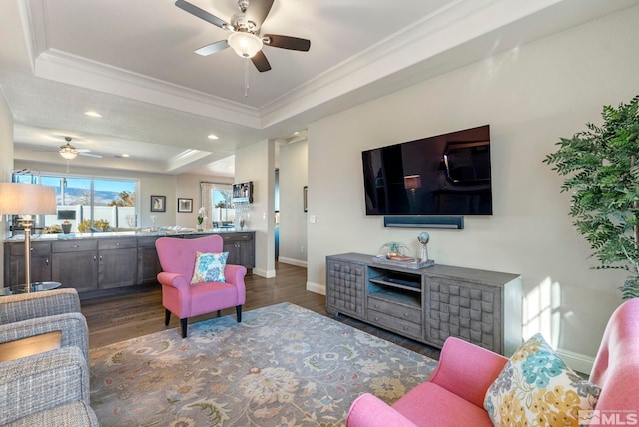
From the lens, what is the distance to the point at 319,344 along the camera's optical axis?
263 cm

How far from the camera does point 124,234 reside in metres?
4.51

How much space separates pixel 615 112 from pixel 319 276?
11.6ft

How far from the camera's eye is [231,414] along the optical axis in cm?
174

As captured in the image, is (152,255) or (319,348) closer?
(319,348)

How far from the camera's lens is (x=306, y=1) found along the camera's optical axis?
2.27m

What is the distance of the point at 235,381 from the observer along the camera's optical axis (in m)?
2.07

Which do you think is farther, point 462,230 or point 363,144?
point 363,144

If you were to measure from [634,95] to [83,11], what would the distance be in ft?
13.6

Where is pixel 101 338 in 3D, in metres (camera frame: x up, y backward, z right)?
(-1.20, -2.78, -2.09)

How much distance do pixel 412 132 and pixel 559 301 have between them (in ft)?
6.57

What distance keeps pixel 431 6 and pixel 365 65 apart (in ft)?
2.82

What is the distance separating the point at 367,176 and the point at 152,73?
2.76 m

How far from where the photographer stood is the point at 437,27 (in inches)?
97.1

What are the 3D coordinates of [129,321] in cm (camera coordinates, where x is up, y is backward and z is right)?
(-121, -324, -213)

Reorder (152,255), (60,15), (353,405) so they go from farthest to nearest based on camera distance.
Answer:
(152,255), (60,15), (353,405)

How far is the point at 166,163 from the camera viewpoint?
352 inches

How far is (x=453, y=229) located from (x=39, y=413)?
2.99 m

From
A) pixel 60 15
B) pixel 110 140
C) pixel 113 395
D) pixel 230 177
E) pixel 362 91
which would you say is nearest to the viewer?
pixel 113 395

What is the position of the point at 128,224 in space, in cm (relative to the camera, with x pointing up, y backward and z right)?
(-34, -896, -592)

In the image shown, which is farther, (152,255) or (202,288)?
(152,255)

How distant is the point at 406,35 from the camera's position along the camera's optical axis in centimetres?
263

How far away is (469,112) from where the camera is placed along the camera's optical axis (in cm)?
273
